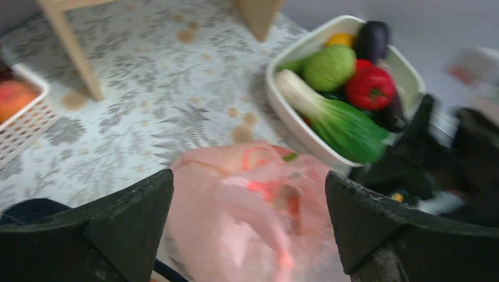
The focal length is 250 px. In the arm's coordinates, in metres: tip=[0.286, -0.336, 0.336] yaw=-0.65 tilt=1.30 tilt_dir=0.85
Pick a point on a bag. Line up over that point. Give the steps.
Bag: at (248, 221)
Where the gripper would land: (200, 228)
Error right in the picture ≈ 0.028 m
Error up in the picture ≈ -0.014 m, ignoring height (the point only appears above the landing spot because of the viewpoint)
Picture right, in the arm's axes = (cos(yaw), sin(yaw)) = (cos(-0.65), sin(-0.65)) = (0.796, -0.605)
Picture up, in the arm's axes = (-sin(yaw), cos(yaw)) = (0.605, 0.796)
Move = error right × picture right + error up × picture up = 0.028 × (0.796, -0.605) + (-0.014) × (0.605, 0.796) = (0.014, -0.028) m
New position = tip + move = (0.286, -0.336) + (0.014, -0.028) = (0.300, -0.364) m
Distance to move = √(0.014² + (-0.028)²) = 0.031 m
Lined up already (within 0.02 m)? 0.031 ≥ 0.02, so no
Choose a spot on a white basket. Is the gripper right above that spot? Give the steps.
White basket: at (25, 126)
Where the gripper would land: (200, 228)
Error right in the picture ≈ -0.275 m
Error up in the picture ≈ 0.131 m
Picture right, in the arm's axes = (cos(yaw), sin(yaw)) = (cos(-0.65), sin(-0.65)) = (0.796, -0.605)
Picture up, in the arm's axes = (-sin(yaw), cos(yaw)) = (0.605, 0.796)
Move = error right × picture right + error up × picture up = -0.275 × (0.796, -0.605) + 0.131 × (0.605, 0.796) = (-0.140, 0.271) m
New position = tip + move = (0.286, -0.336) + (-0.140, 0.271) = (0.146, -0.065) m
Distance to move = √((-0.140)² + 0.271²) = 0.305 m
Lined up (within 0.02 m)? 0.305 ≥ 0.02, so no
